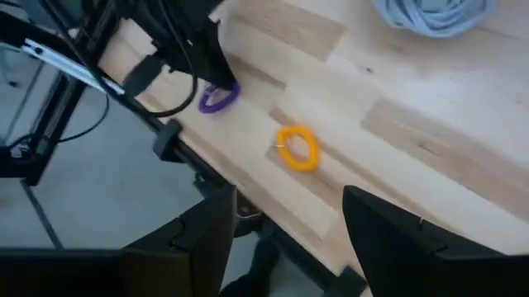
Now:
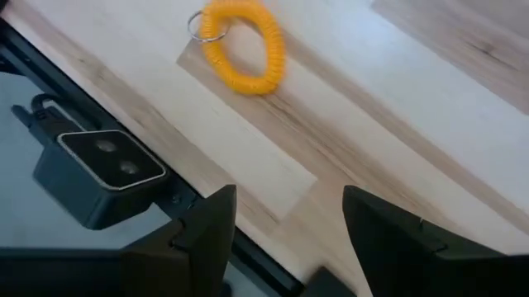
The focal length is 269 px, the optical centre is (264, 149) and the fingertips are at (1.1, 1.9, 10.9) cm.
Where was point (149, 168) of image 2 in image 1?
[252, 209]
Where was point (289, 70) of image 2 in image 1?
[323, 158]
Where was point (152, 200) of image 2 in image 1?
[252, 229]
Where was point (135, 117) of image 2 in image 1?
[243, 184]
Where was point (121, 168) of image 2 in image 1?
[241, 208]
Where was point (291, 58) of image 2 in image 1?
[323, 151]
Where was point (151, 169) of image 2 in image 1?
[253, 210]
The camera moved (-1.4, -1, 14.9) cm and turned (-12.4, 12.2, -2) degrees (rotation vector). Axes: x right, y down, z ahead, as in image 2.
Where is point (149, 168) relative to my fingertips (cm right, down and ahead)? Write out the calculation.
In image 1: (252, 209)
Lens distortion: small
With the camera's turn undone = (252, 209) rotated by (12.4, -12.2, 2) degrees = (193, 149)
Disparity in x = 193 - 149 = 44 px
Pixels from centre = 193 - 264 = -71 px
Depth = (focal length * move right - pixels from centre * move ahead) / disparity = (269 * (-1.4) - (-71) * 14.9) / 44 = (-376.6 - (-1057.9)) / 44 = 681.3 / 44 = 15.5 cm
Right of the camera = (x - centre x) * depth / focal length = (149 - 264) * 15.5 / 269 = -6.6 cm
Down from the camera = (y - centre y) * depth / focal length = (168 - 149) * 15.5 / 269 = 1.1 cm
From the fingertips = (right, down, depth) - fingertips = (-6.6, 1.1, 15.5) - (1.1, 1.9, 10.9) = (-7.7, -0.8, 4.6) cm
Would the fingertips close on that exact spot? no
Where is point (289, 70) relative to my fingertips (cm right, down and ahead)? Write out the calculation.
In image 1: (323, 158)
Lens distortion: small
With the camera's turn undone = (323, 158) rotated by (12.4, -12.2, 2) degrees = (266, 101)
Disparity in y = 101 - 70 = 31 px
Pixels from centre = 101 - 149 = -48 px
Depth = (focal length * move down - pixels from centre * move ahead) / disparity = (269 * (-1) - (-48) * 14.9) / 31 = (-269 - (-715.2)) / 31 = 446.2 / 31 = 14.4 cm
Right of the camera = (x - centre x) * depth / focal length = (289 - 264) * 14.4 / 269 = 1.3 cm
Down from the camera = (y - centre y) * depth / focal length = (70 - 149) * 14.4 / 269 = -4.2 cm
From the fingertips = (right, down, depth) - fingertips = (1.3, -4.2, 14.4) - (1.1, 1.9, 10.9) = (0.2, -6.1, 3.5) cm
Would the fingertips close on that exact spot? no
